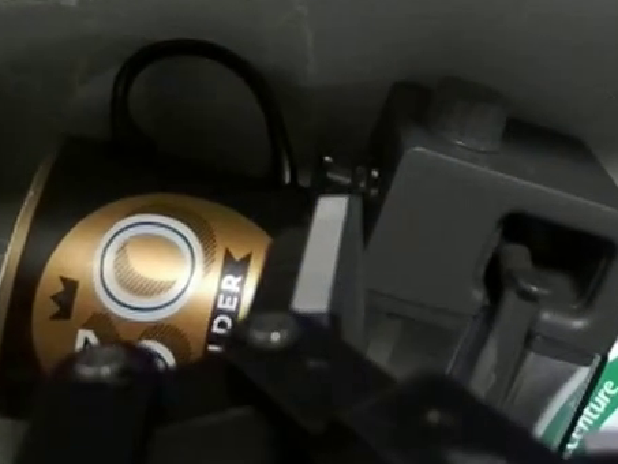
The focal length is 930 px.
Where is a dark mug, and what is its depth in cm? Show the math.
Pixel: (158, 238)
Edge pixels: (5, 258), (292, 162)
Apparent span = sqrt((292 - 5)^2 + (258 - 162)^2) = 303 px
Physical span: about 9.6 cm
Depth = focal length * physical span / apparent span = 930 * 9.6 / 303 = 29.5 cm
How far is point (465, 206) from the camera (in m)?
0.28
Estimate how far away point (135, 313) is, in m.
0.26
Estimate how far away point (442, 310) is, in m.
0.29
